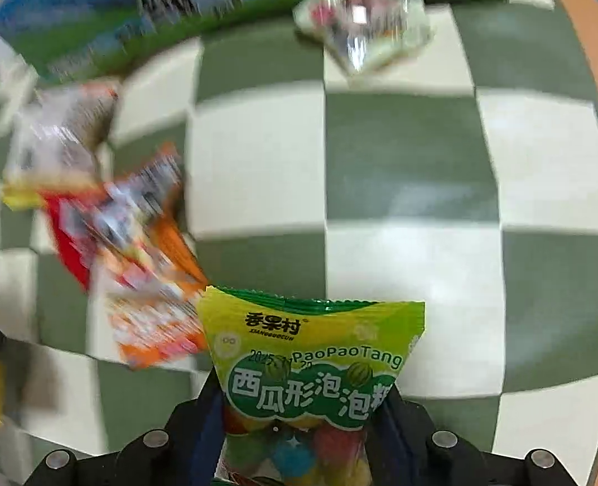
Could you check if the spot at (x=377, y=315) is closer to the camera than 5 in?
yes
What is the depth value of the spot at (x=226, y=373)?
3.5 in
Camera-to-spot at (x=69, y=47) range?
8.0 in
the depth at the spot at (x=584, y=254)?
5.0 in
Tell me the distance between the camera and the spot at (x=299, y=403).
3.4 in
